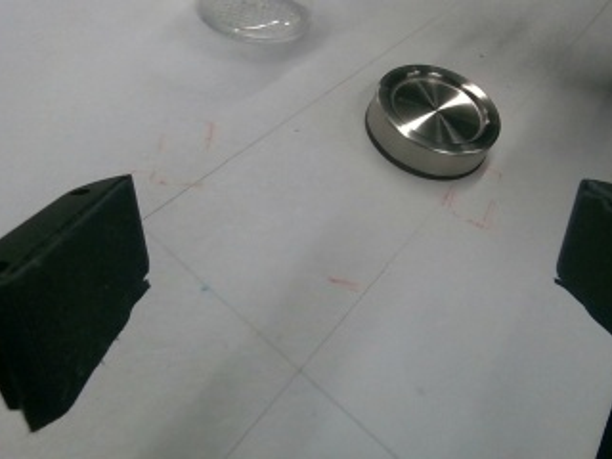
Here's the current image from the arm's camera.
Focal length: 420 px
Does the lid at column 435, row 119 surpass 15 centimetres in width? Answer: no
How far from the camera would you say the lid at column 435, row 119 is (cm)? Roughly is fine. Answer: 22
